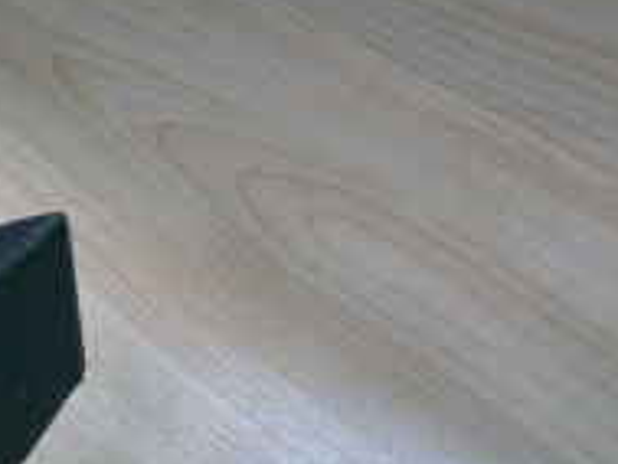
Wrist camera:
sensor-to-pixel (256, 410) distance:
90 millimetres.
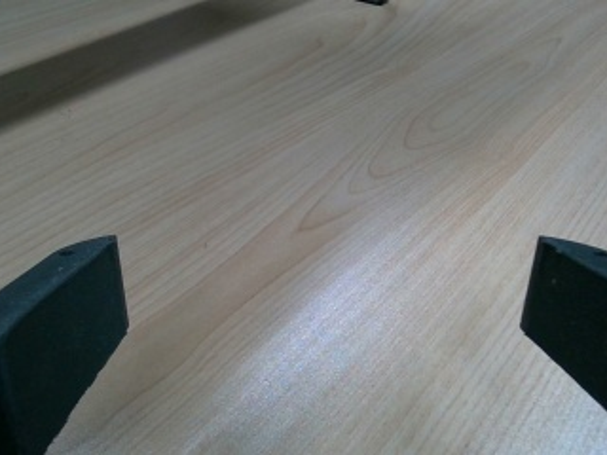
sensor-to-pixel (515, 300) distance:
212 millimetres.
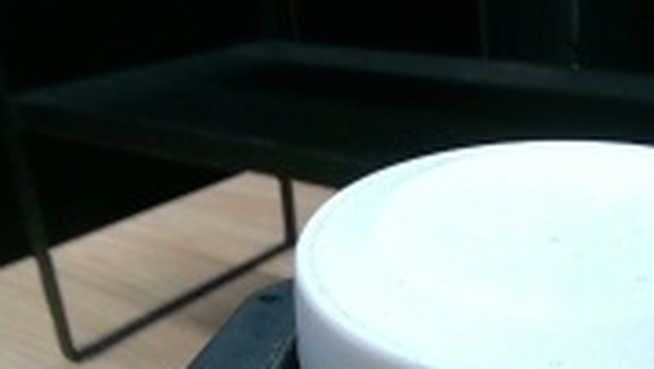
sensor-to-pixel (319, 92) distance:
412 millimetres.
